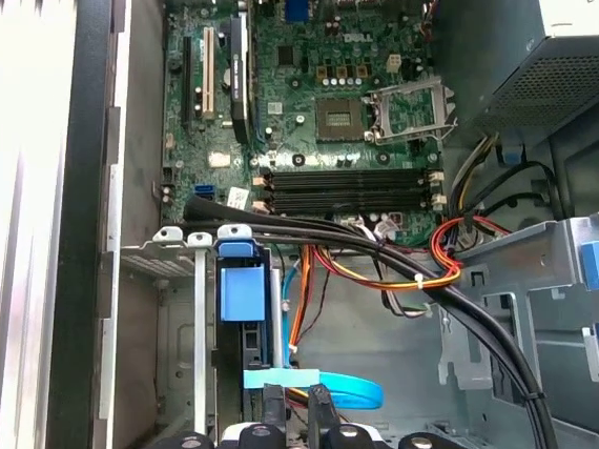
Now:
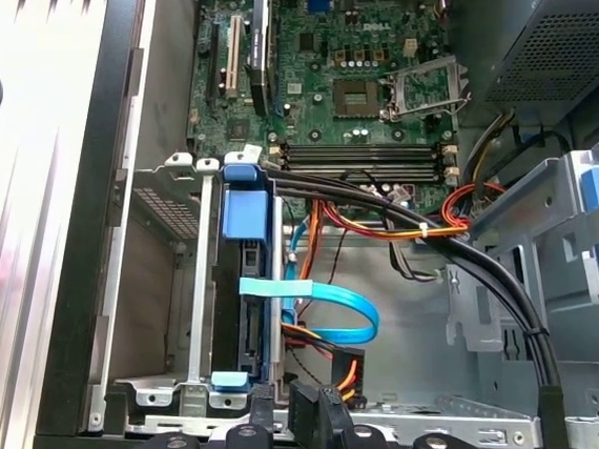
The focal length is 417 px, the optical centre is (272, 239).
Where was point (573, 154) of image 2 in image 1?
[572, 220]
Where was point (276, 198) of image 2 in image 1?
[274, 270]
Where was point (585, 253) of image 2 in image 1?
[586, 330]
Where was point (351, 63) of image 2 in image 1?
[333, 81]
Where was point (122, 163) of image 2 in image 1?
[106, 245]
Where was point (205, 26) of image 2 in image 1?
[175, 37]
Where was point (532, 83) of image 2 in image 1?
[519, 112]
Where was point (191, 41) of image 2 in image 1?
[161, 56]
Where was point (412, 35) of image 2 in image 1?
[395, 48]
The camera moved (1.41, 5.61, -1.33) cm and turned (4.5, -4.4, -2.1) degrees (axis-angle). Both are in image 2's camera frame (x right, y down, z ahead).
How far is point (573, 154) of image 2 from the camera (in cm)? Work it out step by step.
In image 1: (572, 220)
Lens distortion: small
With the camera's turn undone = (572, 220) rotated by (-4.5, 4.4, 2.1) degrees = (624, 265)
Disparity in y = 265 − 154 = 111 px
Pixels from centre = 265 − 239 = 26 px
Depth = (focal length × move down − pixels from centre × move ahead) ÷ disparity = (417 × 5.61 − 26 × (-1.33)) ÷ 111 = (2339.37 − (-34.58)) ÷ 111 = 2373.95 ÷ 111 = 21.4 cm
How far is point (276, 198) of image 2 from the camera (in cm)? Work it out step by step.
In image 1: (274, 270)
Lens distortion: small
With the camera's turn undone = (274, 270) rotated by (-4.5, 4.4, 2.1) degrees = (305, 304)
Disparity in y = 304 − 198 = 106 px
Pixels from centre = 304 − 239 = 65 px
Depth = (focal length × move down − pixels from centre × move ahead) ÷ disparity = (417 × 5.61 − 65 × (-1.33)) ÷ 106 = (2339.37 − (-86.45)) ÷ 106 = 2425.82 ÷ 106 = 22.9 cm
